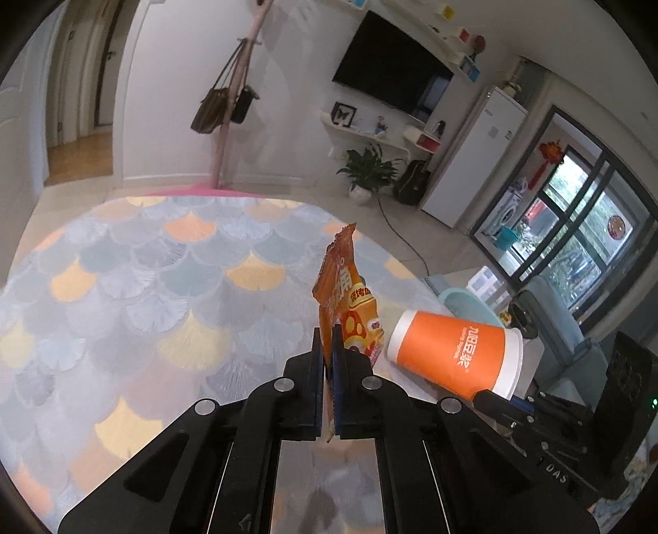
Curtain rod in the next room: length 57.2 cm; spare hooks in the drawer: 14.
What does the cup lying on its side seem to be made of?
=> Paper or thin card
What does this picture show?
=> It shows a robot gripper at an orange snack packet above a scale-patterned surface, in a home with a TV and glass doors in the background.
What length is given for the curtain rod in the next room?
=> The curtain rod's length is given as 57.2 cm.
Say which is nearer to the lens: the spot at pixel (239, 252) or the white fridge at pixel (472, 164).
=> That's the spot at pixel (239, 252).
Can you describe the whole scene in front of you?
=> My black gripper is over a surface covered in a pastel scale pattern, with an orange snack packet between the jaws and an orange-and-white cup lying on its side nearby. Behind that is a living space with a wall-mounted TV, shelves, a potted plant and a tall white fridge. On the right, dark-framed glass doors let in daylight and greenery can be seen outside.
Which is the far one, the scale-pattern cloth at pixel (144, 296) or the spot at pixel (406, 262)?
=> The spot at pixel (406, 262) sits farther back.
